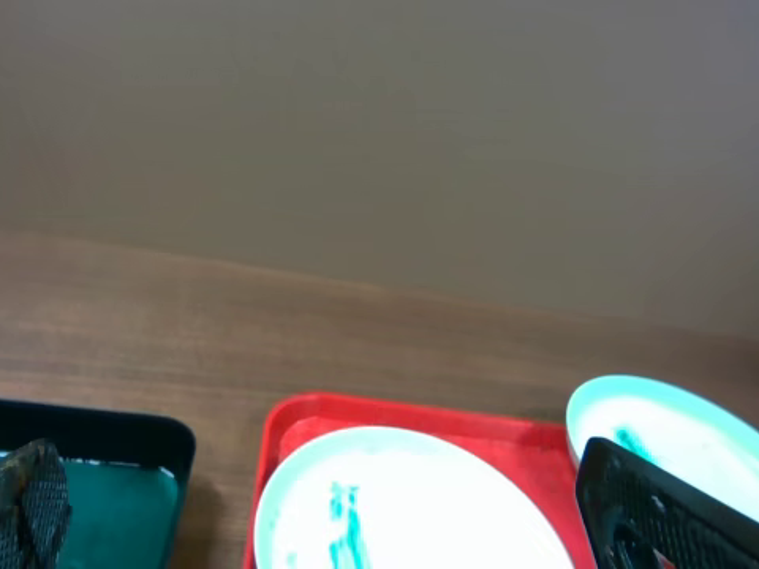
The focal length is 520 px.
I want to know the distance between the gripper fingertips and the plate at (383, 500).

approx. 27.0 cm

